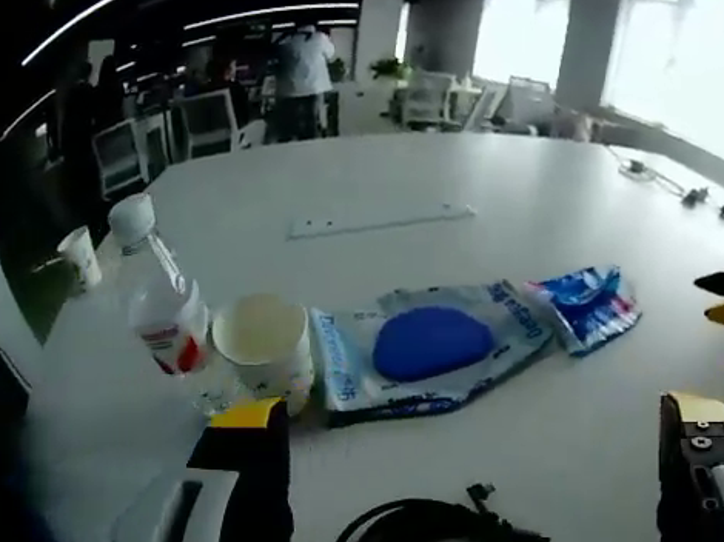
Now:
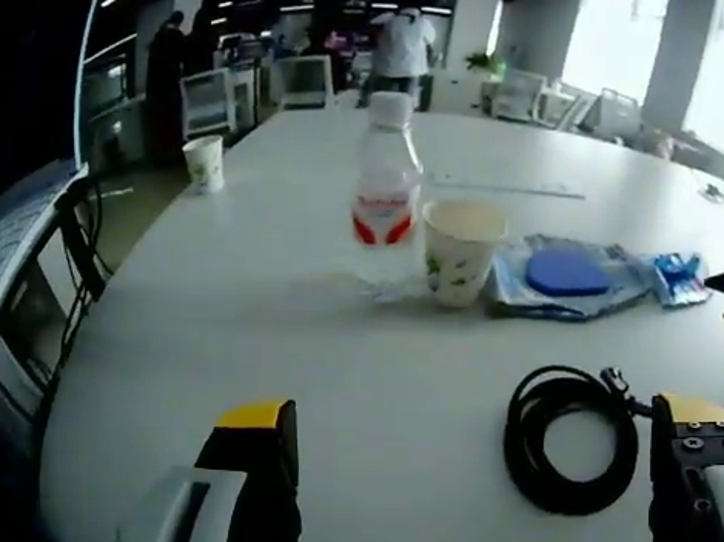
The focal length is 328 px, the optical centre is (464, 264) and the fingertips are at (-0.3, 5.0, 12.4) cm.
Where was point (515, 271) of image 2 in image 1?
[361, 354]
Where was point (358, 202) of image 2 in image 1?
[140, 335]
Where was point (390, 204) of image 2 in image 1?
[162, 335]
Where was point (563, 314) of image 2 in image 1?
[420, 408]
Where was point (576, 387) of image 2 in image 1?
[431, 515]
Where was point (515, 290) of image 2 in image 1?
[356, 386]
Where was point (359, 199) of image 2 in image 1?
[139, 332]
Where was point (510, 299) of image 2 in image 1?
[345, 404]
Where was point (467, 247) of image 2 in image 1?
[258, 369]
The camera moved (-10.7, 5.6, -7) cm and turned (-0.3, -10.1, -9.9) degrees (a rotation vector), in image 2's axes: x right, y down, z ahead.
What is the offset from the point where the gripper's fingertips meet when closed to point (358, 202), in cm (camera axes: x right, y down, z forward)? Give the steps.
Match in image 1: (140, 335)
Lens distortion: too large to triangulate
Depth ≈ 22.8 cm
Right of the camera ≈ -7.8 cm
Down from the camera ≈ -4.5 cm
Offset = (right, down, depth) - fingertips = (-7.8, -4.5, 22.8) - (-0.3, 5.0, 12.4) = (-7.5, -9.5, 10.4) cm
Between the fingers? no
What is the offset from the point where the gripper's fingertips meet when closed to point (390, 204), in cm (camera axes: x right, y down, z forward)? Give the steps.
Match in image 1: (162, 335)
Lens distortion: too large to triangulate
Depth ≈ 23.2 cm
Right of the camera ≈ -5.4 cm
Down from the camera ≈ -4.4 cm
Offset = (right, down, depth) - fingertips = (-5.4, -4.4, 23.2) - (-0.3, 5.0, 12.4) = (-5.1, -9.4, 10.8) cm
Between the fingers? no
